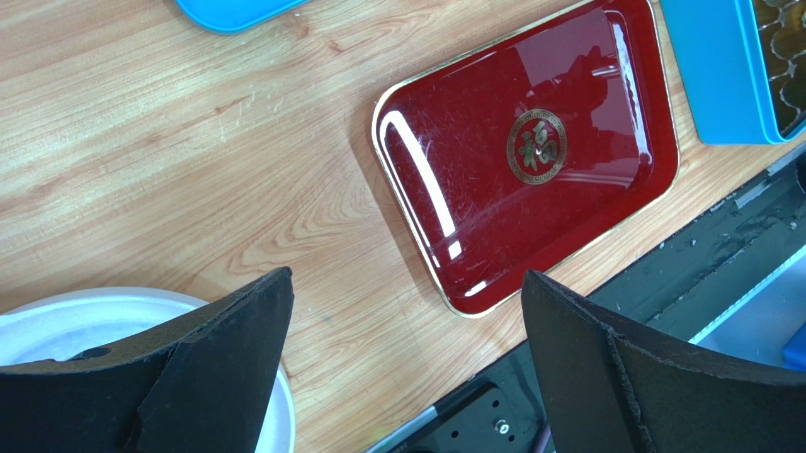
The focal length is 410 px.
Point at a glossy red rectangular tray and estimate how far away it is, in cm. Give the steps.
Position in the image: (524, 137)
Opposite edges: (496, 40), (587, 244)
Size in pixels = sqrt((587 - 496)^2 + (244 - 40)^2) = 223 px
Actual size ≈ 17.0 cm
Depth = focal length * actual size / size in pixels = 410 * 17.0 / 223 = 31.3 cm
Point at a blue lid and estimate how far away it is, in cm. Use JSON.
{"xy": [225, 21], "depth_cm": 21.4}
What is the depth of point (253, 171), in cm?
23.7
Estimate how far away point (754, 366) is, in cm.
6.9
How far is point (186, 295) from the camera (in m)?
0.22
